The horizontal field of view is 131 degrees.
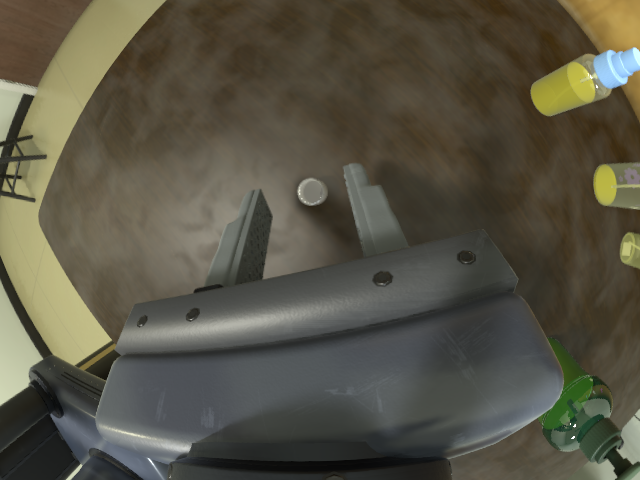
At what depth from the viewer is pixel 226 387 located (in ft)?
0.161

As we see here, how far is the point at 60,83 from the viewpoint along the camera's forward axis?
0.965m

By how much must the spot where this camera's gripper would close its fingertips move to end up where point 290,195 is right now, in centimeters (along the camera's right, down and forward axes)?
(-1.3, -0.5, 4.1)

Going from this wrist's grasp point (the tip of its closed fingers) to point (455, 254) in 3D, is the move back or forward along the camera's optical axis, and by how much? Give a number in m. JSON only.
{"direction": "back", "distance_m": 0.092}

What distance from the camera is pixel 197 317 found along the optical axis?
67 mm

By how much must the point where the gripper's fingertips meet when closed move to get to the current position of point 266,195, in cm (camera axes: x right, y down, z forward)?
(-3.0, -0.5, 4.2)

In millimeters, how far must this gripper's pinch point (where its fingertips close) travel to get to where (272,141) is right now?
62

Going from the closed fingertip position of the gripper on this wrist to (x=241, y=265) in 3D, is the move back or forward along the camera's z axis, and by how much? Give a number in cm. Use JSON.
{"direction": "back", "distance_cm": 5.0}

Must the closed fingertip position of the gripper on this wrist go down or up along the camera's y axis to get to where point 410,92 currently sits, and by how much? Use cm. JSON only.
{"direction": "up", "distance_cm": 7.9}

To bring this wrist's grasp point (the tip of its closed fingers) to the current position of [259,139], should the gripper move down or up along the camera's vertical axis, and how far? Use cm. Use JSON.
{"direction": "up", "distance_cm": 4.6}

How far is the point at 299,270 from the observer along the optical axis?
20.2 centimetres

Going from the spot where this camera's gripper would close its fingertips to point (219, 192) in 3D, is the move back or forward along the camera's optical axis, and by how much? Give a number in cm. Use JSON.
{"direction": "forward", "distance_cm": 4.6}

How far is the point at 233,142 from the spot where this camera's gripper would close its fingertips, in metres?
0.082

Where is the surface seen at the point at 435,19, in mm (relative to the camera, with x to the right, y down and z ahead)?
(91, -174, 160)

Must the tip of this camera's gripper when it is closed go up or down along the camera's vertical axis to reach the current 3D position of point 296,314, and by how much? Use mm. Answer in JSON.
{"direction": "down", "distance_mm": 43}

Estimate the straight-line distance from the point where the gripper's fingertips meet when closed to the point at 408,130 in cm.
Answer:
8.9

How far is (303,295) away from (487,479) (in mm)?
414

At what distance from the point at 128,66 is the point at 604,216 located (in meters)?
0.477

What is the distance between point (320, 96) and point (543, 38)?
219 mm

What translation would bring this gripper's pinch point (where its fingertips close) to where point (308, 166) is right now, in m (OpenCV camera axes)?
(0.000, -0.024, 0.036)
